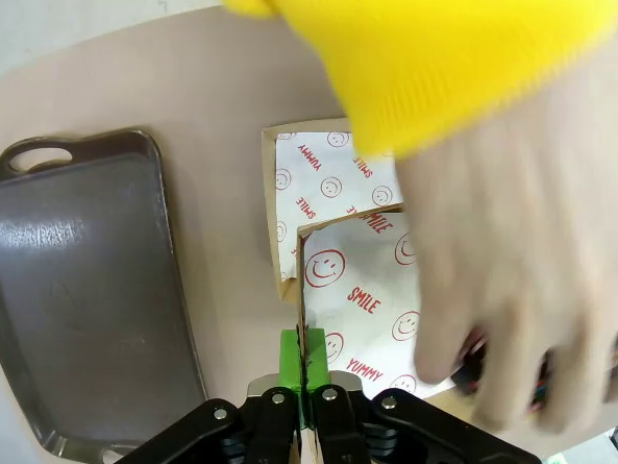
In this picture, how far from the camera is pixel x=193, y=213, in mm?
Looks like 324 millimeters.
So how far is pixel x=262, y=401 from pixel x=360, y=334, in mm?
I'd say 57 millimeters.
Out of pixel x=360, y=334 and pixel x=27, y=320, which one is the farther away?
My answer is pixel x=27, y=320.
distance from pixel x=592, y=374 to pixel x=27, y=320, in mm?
~495 millimeters
